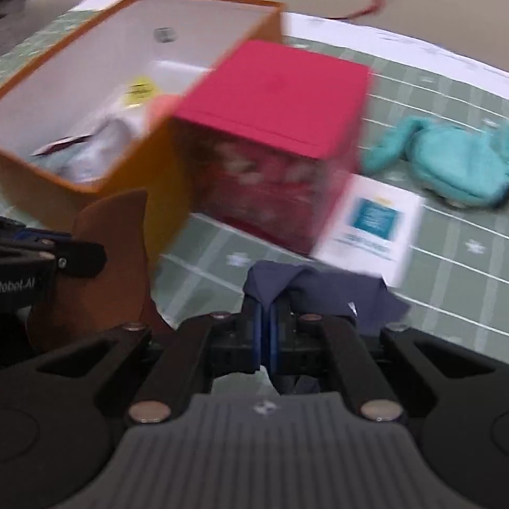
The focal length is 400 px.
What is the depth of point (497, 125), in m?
0.423
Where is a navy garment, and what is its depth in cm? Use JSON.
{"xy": [289, 278], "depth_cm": 13.7}
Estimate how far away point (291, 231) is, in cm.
32.0
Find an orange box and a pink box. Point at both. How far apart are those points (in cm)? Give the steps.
Orange box: pixel (63, 88), depth ≈ 39.5 cm
Pink box: pixel (268, 128), depth ≈ 25.7 cm
Gap in the image plane ≈ 24.8 cm
Depth gap = 39.5 - 25.7 = 13.8 cm
Total distance = √(gap in the image plane² + depth gap²) = √(24.8² + 13.8²) = 28.4 cm
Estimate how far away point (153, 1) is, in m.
0.449
